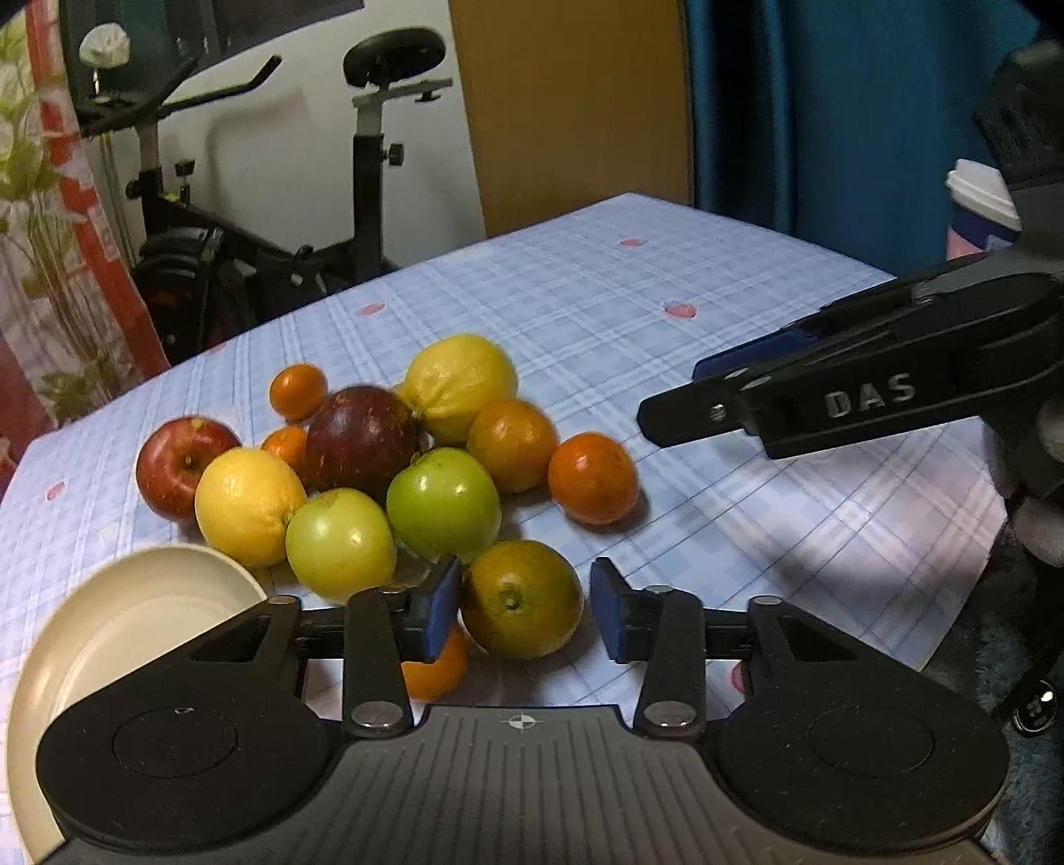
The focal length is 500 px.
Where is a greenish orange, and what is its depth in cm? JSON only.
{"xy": [523, 599], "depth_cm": 13.6}
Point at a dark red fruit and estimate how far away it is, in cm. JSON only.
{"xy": [363, 436], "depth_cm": 21.1}
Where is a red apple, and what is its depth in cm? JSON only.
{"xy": [183, 456], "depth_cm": 22.0}
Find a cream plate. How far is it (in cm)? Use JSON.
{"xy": [133, 613], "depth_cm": 19.0}
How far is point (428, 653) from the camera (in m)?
0.10
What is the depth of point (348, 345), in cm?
38.5
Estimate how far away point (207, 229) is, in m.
0.93
